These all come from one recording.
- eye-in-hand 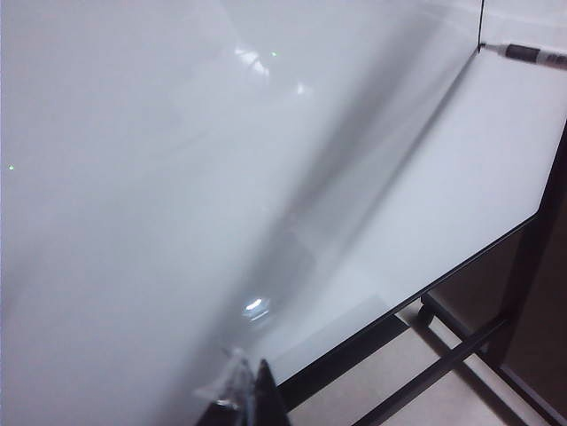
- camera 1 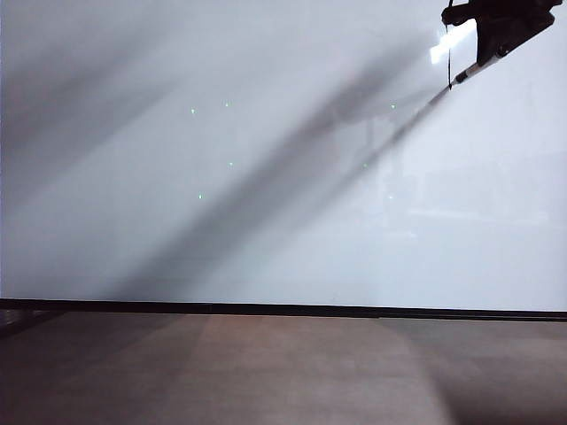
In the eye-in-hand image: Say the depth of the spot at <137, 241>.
30.2 centimeters
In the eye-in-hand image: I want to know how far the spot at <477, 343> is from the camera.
100.1 centimeters
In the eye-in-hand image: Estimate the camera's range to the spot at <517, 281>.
89.8 centimeters
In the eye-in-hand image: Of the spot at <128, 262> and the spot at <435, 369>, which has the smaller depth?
The spot at <128, 262>
